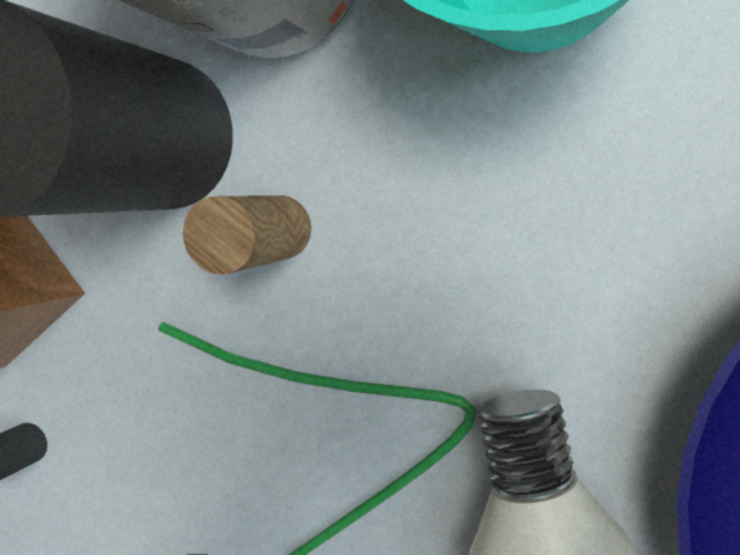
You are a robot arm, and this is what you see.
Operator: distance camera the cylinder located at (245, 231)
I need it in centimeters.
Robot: Approximately 19.4 cm.
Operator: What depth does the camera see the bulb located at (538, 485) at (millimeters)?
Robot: I'd say 185 mm.
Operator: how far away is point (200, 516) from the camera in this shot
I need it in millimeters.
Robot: Around 265 mm.
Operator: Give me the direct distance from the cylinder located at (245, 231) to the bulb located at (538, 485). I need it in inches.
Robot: Somewhere around 4.4 in.
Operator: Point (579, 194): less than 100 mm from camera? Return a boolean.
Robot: False
